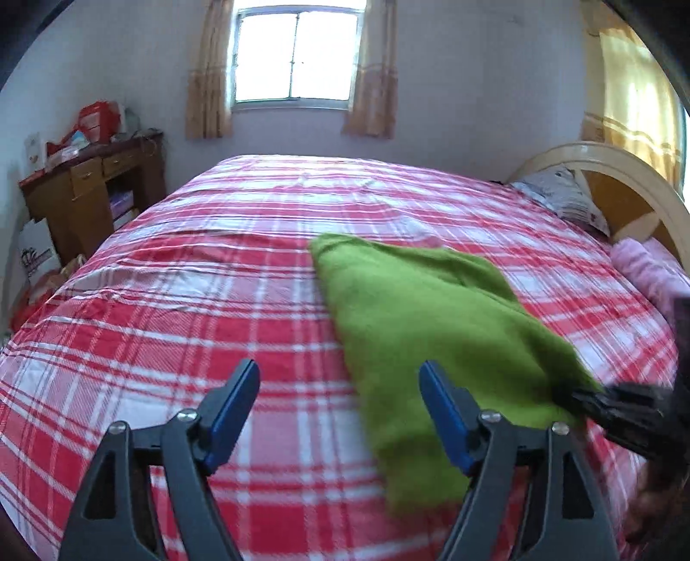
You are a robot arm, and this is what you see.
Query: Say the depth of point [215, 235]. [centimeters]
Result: around 36.2cm
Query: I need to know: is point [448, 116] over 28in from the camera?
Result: yes
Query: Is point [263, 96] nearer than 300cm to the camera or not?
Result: yes
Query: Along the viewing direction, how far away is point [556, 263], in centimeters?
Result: around 43.1cm
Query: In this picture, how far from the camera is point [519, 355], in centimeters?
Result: around 16.2cm
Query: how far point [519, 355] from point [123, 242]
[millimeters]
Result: around 564mm
